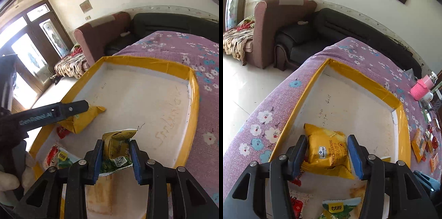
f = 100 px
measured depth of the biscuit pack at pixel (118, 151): 10.4 centimeters
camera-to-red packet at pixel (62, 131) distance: 18.9 centimeters
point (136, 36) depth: 116.0 centimeters
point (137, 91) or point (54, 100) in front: point (137, 91)
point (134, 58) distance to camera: 21.2 centimeters
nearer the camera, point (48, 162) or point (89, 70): point (48, 162)
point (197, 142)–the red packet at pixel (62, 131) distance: 23.9 centimeters
